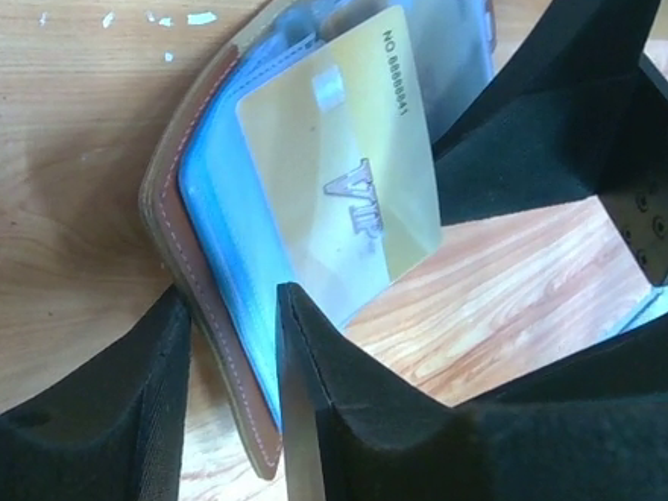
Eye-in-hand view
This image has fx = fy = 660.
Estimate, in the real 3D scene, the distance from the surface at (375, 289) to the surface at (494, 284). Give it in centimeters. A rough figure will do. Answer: About 15 cm apart.
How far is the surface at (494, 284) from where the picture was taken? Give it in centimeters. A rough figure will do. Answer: Around 34 cm.
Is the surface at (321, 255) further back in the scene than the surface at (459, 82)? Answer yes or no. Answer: no
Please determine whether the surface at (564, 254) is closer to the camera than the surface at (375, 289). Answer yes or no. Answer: no
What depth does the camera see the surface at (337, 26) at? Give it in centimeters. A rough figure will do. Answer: Estimated at 17 cm.
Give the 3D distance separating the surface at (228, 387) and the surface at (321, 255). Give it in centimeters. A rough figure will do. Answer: My estimate is 4 cm.
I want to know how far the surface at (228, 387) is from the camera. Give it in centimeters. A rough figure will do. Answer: The depth is 16 cm.
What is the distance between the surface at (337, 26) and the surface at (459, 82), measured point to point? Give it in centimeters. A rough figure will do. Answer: Straight line: 6 cm.
